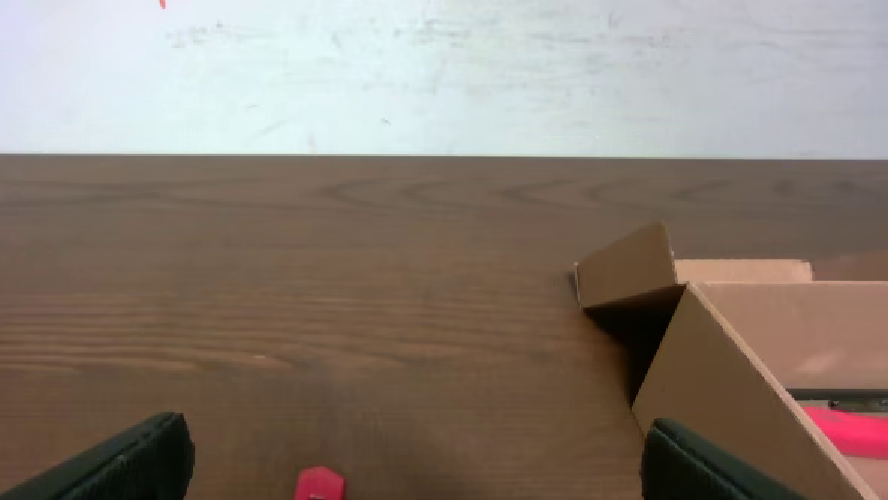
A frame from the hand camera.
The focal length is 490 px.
Input: Where does the box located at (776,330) sit, left or right, with respect to the gripper? Answer in a sentence.
Output: Compared with the jaws, the box is off to the right.
Input: Checking: how far is the box from my camera right now? Answer in a sentence.
Output: The distance from the camera to the box is 10.5 inches.
